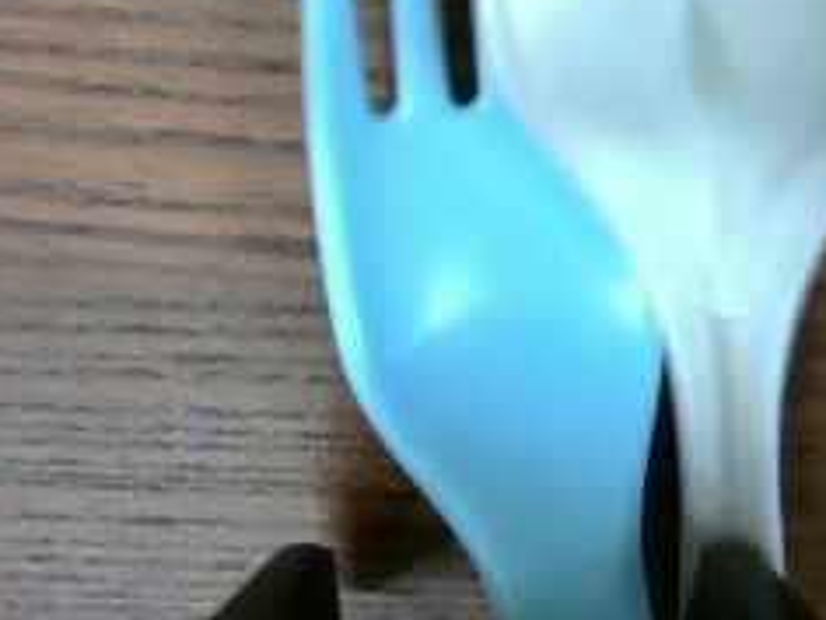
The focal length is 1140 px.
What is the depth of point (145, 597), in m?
0.105
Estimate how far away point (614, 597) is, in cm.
9.4
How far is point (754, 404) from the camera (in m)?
0.089
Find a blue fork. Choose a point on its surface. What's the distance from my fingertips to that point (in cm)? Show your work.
Where the fingertips would meet: pixel (514, 597), depth ~ 9.5 cm
Blue fork: pixel (491, 313), depth ~ 8.8 cm
Forward = object depth - fingertip depth = 8.8 - 9.5 = -0.7 cm
Right of the fingertips ~ -0.2 cm
Down from the fingertips ~ -2.5 cm
Distance = sqrt(forward**2 + right**2 + down**2) = sqrt((-0.7)**2 + (-0.2)**2 + (-2.5)**2) = 2.6 cm
